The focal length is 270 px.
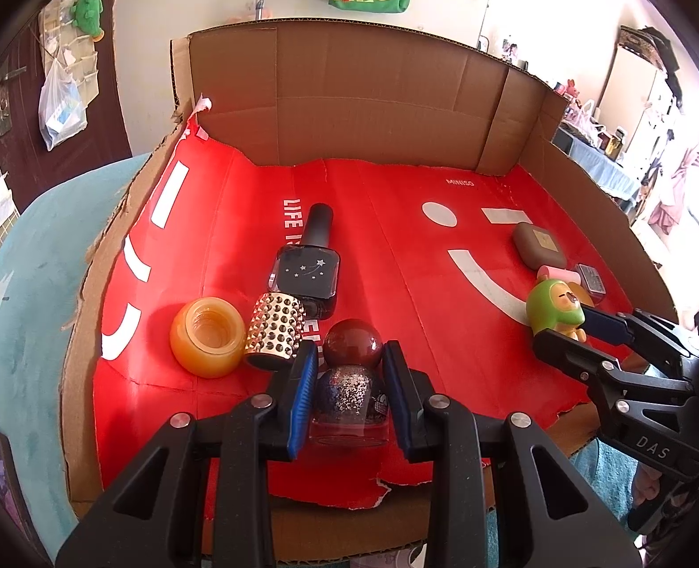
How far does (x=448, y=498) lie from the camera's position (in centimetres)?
4.3

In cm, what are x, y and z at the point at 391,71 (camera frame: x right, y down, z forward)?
(3.5, -17.5, 17.4)

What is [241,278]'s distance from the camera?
5.74 inches

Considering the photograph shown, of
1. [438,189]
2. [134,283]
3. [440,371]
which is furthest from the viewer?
[438,189]

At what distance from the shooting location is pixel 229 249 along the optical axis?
151mm

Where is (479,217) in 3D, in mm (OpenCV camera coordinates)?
(119, -60, 225)

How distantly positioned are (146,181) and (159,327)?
0.075 meters

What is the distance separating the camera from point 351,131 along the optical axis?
0.713ft

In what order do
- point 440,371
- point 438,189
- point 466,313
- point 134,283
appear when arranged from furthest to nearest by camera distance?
point 438,189
point 466,313
point 440,371
point 134,283

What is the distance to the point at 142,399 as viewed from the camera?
0.079 meters

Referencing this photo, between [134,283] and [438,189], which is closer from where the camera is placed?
[134,283]

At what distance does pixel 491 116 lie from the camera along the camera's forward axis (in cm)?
21.6

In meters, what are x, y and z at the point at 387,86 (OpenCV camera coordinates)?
(0.032, -0.166, 0.186)

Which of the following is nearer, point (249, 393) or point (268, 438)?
point (268, 438)

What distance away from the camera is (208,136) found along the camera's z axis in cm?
18.2

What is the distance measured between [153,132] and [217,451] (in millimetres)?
1487

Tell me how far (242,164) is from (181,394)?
7.28 inches

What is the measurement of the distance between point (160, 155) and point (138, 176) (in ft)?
0.095

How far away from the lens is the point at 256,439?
6.2 centimetres

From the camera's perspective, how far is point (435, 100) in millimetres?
201

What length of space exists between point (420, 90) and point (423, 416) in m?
0.243

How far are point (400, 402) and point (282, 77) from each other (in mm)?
226

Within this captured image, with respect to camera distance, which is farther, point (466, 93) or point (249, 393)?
point (466, 93)
